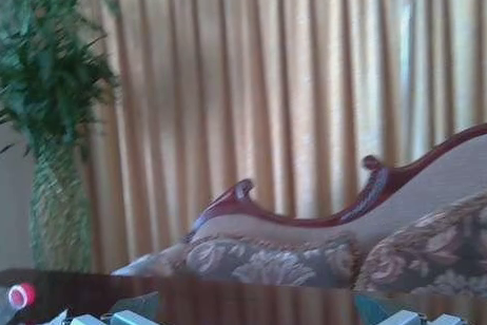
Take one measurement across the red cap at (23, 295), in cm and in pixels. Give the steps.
True size ~ 3.5 cm
Edge pixels: (8, 295), (35, 295)
Apparent size = 35 - 8 = 27 px
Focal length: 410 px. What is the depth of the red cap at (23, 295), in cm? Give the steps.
Distance = focal length * true size / apparent size = 410 * 3.5 / 27 = 53.1 cm
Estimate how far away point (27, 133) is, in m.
2.09
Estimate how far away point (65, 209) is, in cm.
214.5
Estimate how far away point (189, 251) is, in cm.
177.2
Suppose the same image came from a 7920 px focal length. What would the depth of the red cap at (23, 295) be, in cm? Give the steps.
Distance = focal length * true size / apparent size = 7920 * 3.5 / 27 = 1026.7 cm
